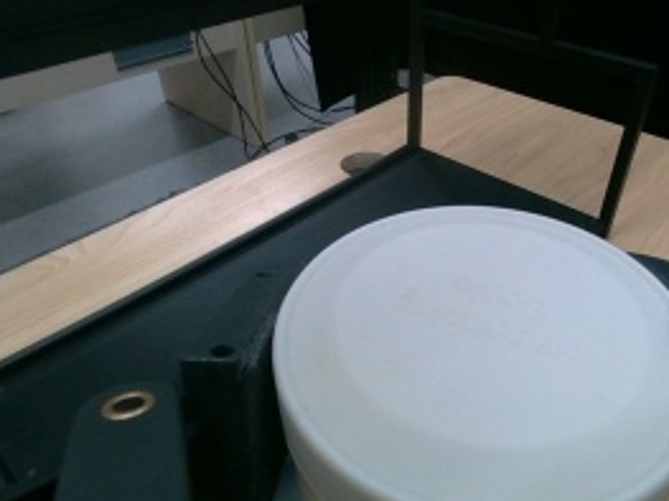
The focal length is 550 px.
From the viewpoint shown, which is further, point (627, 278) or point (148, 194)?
point (148, 194)

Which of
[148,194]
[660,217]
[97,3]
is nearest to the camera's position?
[97,3]

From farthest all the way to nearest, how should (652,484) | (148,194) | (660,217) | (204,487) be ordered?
(148,194)
(660,217)
(204,487)
(652,484)

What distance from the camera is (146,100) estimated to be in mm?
2427

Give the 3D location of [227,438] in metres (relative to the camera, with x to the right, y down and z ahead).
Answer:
(-0.014, 0.024, 0.073)

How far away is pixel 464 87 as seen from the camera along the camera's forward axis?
0.702m

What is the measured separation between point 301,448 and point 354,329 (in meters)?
0.017

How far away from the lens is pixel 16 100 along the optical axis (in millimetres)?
1447

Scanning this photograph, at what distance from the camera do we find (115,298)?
40.7cm

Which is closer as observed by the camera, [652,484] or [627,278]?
[652,484]

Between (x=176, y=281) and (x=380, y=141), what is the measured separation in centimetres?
28.8

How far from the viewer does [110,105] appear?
238.6cm

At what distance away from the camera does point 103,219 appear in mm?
1703

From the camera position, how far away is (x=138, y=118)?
89.98 inches

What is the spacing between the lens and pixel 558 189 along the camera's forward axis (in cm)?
49.0

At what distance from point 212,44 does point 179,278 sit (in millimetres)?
1405

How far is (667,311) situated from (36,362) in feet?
1.184

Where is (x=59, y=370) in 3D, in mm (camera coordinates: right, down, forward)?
(-160, 71, 347)

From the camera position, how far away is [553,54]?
371 mm

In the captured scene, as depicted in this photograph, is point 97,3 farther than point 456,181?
No

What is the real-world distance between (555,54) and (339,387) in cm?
37.1

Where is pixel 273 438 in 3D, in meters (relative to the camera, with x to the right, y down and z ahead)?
(-0.008, 0.027, 0.080)

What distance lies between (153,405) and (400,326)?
0.032m
